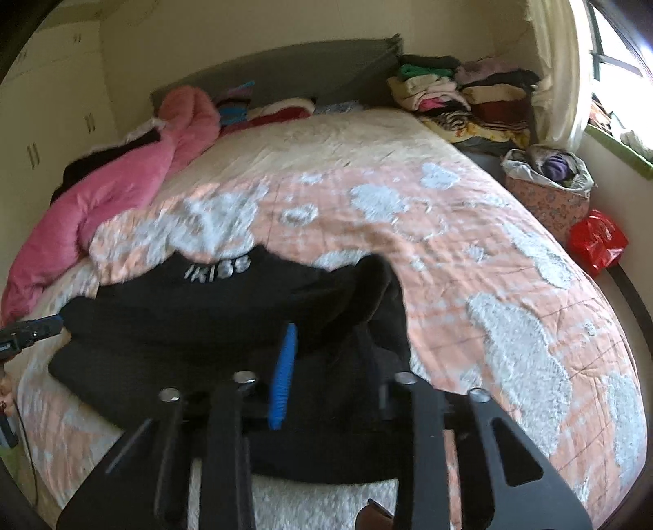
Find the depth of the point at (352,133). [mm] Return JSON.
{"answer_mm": 863}
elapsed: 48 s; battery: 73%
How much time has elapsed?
48 seconds have elapsed.
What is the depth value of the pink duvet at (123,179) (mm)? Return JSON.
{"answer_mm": 526}
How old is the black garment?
Can't tell from the photo.
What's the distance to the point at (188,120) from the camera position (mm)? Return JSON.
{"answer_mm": 1254}
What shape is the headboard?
It is a wide, roughly rectangular panel.
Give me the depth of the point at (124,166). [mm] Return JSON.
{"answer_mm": 543}
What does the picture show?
A black garment lies on a bed with a patterned pink cover, with gripper jaws in front and stacks of folded clothes by the headboard.
